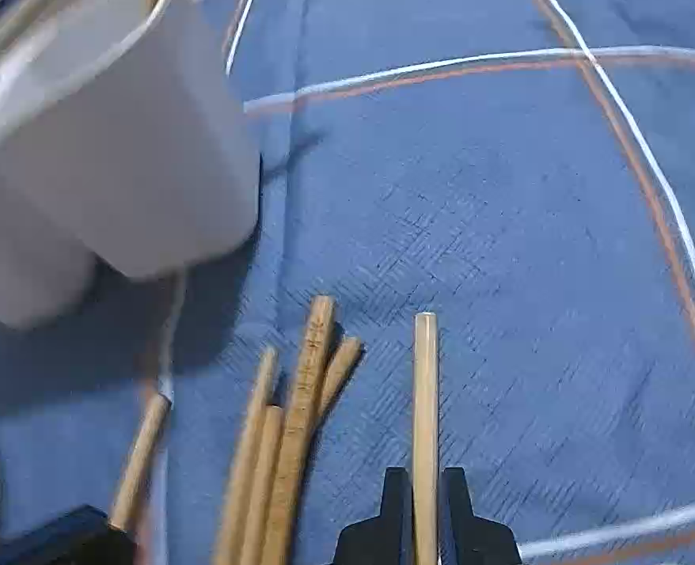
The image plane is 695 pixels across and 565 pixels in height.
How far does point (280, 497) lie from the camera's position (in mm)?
125

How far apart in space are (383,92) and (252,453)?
165 millimetres

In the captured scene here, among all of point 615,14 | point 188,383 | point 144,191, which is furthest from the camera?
point 615,14

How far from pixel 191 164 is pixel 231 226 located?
3.5 cm

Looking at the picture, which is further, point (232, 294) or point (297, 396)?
point (232, 294)

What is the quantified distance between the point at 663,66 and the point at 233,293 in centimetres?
22.6

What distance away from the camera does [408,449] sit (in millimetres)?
133

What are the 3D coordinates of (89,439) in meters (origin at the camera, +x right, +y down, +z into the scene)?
(-0.103, 0.056, 0.165)

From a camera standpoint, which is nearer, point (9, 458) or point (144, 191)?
point (144, 191)

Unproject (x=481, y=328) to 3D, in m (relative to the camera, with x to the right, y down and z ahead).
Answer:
(0.041, 0.014, 0.146)

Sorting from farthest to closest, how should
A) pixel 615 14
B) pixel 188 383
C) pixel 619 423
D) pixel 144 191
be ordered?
pixel 615 14 > pixel 188 383 > pixel 144 191 > pixel 619 423

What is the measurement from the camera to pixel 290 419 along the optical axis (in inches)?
5.35

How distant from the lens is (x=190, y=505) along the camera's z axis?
0.465ft

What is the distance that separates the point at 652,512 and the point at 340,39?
0.863 feet

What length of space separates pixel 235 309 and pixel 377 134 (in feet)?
0.304

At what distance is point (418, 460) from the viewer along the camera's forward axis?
0.409 ft

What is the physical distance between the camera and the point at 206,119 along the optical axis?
14.0 cm

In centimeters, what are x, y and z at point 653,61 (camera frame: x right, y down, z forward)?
(14.6, -11.9, 19.1)

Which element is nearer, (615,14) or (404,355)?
(404,355)

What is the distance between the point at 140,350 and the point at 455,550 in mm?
144

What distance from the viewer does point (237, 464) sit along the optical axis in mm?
135

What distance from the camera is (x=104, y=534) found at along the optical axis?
11.9 centimetres

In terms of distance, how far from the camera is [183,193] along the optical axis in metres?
0.153
